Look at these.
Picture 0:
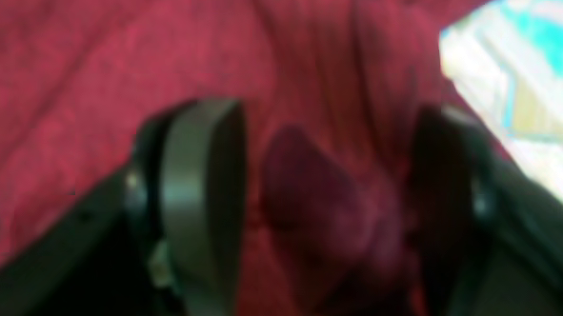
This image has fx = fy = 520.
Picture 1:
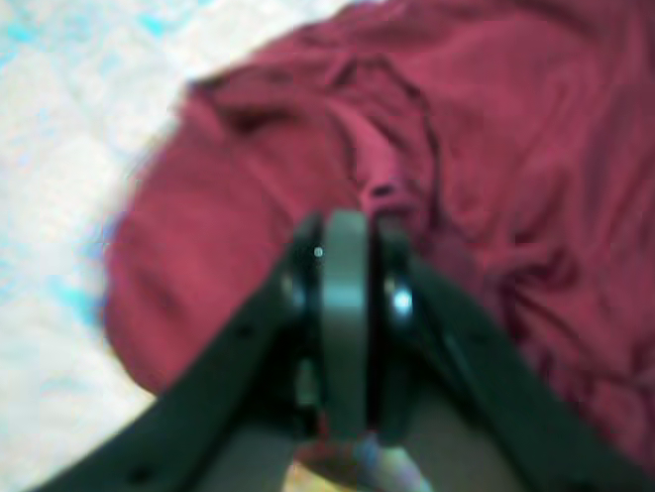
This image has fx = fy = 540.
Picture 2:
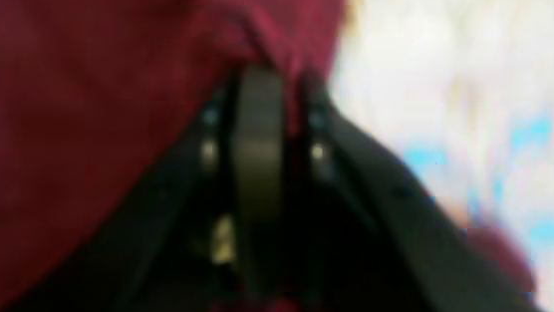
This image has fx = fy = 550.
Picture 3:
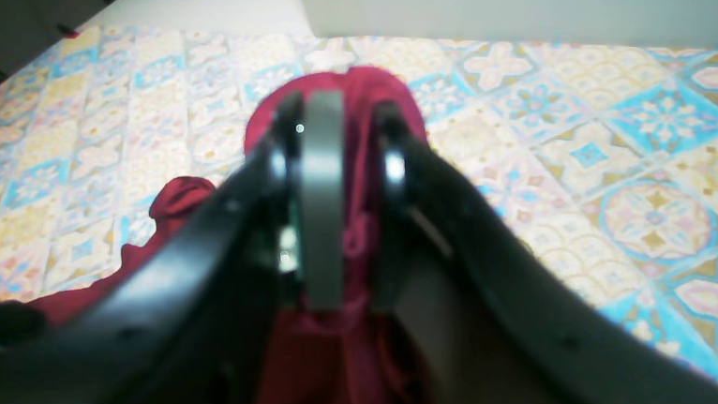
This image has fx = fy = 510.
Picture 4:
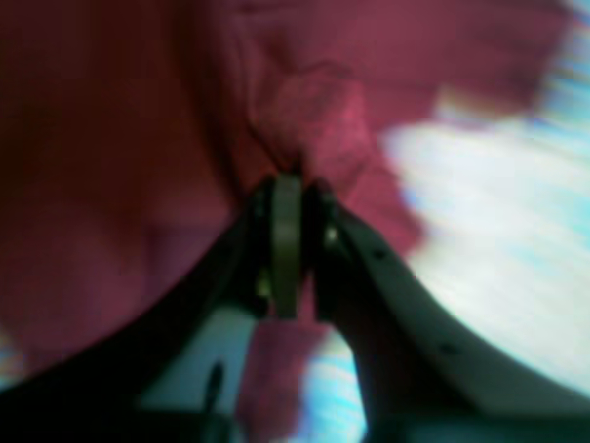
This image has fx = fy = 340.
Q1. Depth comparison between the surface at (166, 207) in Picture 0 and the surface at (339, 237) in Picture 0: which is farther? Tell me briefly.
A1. The surface at (339, 237) in Picture 0.

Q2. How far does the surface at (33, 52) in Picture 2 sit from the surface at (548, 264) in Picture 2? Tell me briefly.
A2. It comes to 154 mm.

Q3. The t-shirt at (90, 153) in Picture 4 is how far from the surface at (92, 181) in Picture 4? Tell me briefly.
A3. Just about 13 mm.

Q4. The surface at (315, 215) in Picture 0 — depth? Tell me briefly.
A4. Roughly 142 mm.

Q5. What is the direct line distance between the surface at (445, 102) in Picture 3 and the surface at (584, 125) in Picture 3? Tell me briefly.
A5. Straight line: 154 mm.

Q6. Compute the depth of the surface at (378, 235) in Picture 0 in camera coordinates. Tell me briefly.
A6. It's roughly 134 mm from the lens.

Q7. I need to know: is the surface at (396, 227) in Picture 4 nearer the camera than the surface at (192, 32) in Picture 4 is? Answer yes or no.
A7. No.

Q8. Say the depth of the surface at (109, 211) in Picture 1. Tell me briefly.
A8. Around 395 mm.

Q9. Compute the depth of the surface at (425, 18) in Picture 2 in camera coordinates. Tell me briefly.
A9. That's 165 mm.

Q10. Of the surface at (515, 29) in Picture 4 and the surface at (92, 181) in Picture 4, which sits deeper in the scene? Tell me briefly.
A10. The surface at (515, 29) in Picture 4, by depth.

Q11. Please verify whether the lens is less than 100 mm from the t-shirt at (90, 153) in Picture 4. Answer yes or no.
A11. No.

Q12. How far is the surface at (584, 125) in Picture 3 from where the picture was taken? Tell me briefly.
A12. Estimated at 529 mm.

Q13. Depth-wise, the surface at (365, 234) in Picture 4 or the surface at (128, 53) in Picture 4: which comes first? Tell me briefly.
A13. That's the surface at (365, 234) in Picture 4.

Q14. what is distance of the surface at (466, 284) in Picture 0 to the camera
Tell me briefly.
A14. The depth is 87 mm.

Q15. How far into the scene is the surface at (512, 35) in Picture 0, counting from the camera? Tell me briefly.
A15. It's about 159 mm away.

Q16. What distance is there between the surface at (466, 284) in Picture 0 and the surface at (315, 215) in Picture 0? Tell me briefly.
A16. About 59 mm, straight-line.

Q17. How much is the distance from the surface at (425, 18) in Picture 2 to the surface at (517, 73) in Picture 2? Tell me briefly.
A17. roughly 32 mm

